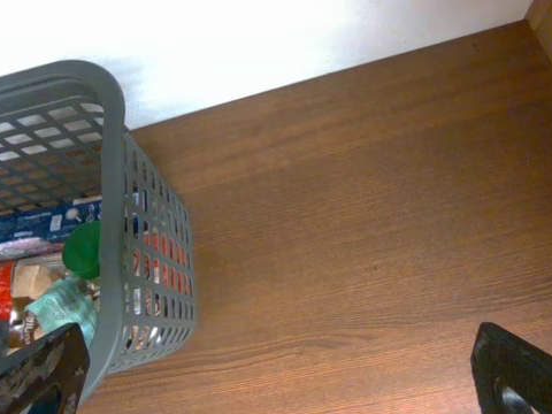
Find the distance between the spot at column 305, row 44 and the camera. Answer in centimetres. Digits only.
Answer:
55.5
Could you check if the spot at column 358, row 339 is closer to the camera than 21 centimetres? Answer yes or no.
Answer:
No.
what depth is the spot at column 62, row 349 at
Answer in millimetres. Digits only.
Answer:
78
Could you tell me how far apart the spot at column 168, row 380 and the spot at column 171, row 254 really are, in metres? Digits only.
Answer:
0.196
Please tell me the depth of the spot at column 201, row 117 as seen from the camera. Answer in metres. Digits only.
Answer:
0.643
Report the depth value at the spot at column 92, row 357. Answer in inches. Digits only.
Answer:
3.6
